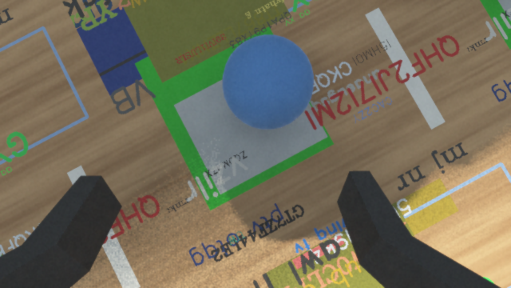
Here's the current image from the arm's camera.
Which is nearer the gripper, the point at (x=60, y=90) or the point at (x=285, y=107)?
The point at (x=285, y=107) is nearest.
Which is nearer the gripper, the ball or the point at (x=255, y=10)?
The ball is nearest.
